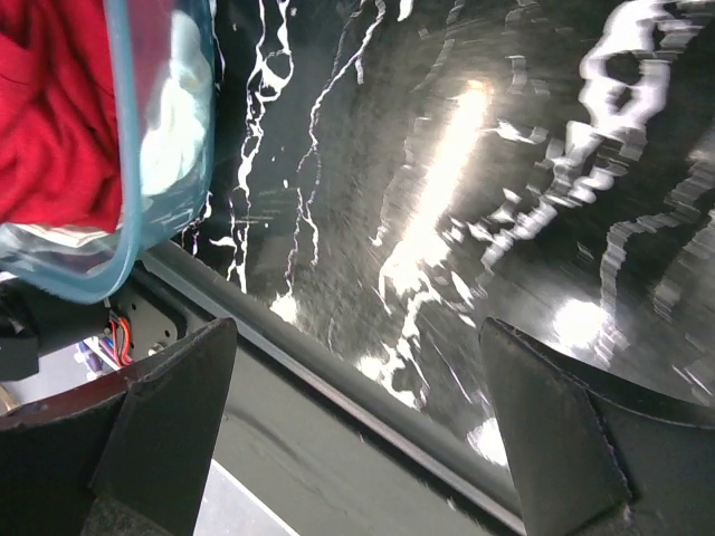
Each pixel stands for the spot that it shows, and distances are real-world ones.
The straight-line distance between the spot at pixel (556,170) and the spot at pixel (518,42) is 5.0 cm.
The spot at pixel (523,166) sits 17.6 cm from the camera.
The spot at pixel (695,347) has a depth from the camera of 16.2 cm.
